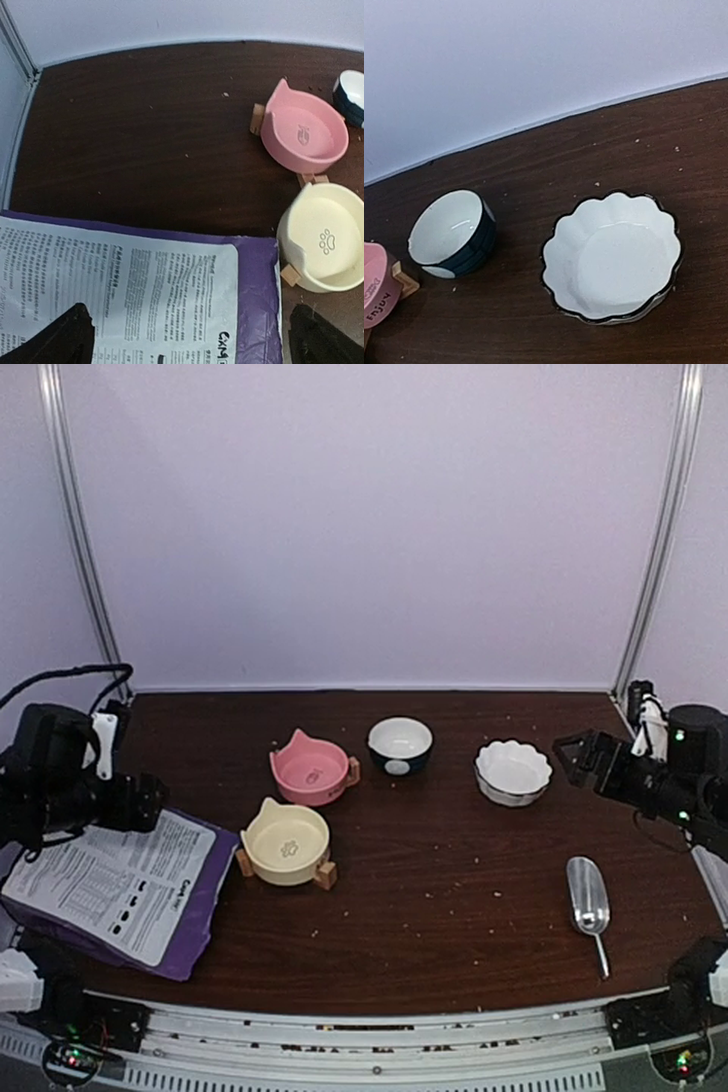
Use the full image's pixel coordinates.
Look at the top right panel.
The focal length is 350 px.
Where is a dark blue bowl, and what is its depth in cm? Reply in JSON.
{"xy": [453, 231], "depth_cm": 47.2}
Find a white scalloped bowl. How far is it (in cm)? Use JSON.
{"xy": [613, 256], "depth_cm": 34.2}
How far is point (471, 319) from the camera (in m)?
0.399
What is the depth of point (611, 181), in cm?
41.6
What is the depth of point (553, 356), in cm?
32.2
